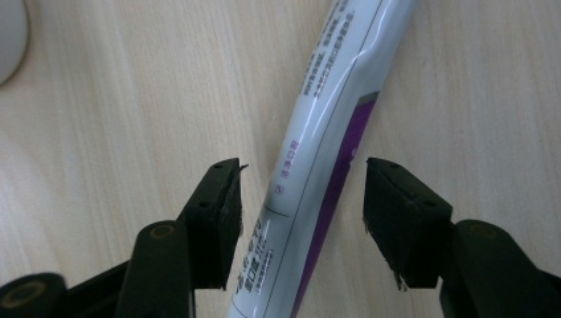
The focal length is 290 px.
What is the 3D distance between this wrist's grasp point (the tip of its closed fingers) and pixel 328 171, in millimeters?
12

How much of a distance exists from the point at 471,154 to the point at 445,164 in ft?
0.039

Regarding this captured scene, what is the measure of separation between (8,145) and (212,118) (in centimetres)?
10.6

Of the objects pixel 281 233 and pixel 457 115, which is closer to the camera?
pixel 281 233

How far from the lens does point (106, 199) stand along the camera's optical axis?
5.55 inches

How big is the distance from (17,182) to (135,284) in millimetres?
142

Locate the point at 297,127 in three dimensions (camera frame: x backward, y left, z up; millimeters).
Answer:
(-99, -6, 11)

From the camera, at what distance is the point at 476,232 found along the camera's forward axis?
64mm

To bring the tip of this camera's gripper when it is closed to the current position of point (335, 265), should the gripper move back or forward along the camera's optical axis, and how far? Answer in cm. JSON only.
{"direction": "forward", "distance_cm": 2.1}

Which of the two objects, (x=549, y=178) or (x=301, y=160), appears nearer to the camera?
(x=301, y=160)

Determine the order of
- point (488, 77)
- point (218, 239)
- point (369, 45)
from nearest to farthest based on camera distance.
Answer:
1. point (218, 239)
2. point (369, 45)
3. point (488, 77)

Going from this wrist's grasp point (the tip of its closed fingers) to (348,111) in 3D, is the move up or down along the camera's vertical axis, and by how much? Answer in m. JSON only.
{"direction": "up", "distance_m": 0.024}

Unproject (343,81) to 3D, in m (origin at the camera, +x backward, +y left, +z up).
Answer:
(-0.096, -0.021, 0.026)

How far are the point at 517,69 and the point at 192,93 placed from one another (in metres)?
0.142

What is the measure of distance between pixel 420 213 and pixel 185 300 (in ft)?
0.177

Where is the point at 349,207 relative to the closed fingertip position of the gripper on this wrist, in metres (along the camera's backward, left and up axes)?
(-0.018, -0.022, -0.014)

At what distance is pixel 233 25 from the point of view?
0.129 m

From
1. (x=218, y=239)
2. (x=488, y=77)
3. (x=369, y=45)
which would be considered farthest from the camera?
(x=488, y=77)

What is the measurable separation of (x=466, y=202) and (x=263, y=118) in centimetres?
9.8

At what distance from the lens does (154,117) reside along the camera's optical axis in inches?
5.34

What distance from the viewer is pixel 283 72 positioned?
12.9 centimetres

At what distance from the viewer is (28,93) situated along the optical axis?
0.140 metres

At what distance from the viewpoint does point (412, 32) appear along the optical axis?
12.3cm

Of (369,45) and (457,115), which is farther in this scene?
(457,115)

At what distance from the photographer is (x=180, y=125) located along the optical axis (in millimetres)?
135

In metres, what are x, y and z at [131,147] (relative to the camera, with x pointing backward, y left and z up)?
(-0.138, 0.072, 0.006)

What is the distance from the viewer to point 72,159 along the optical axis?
0.141 metres
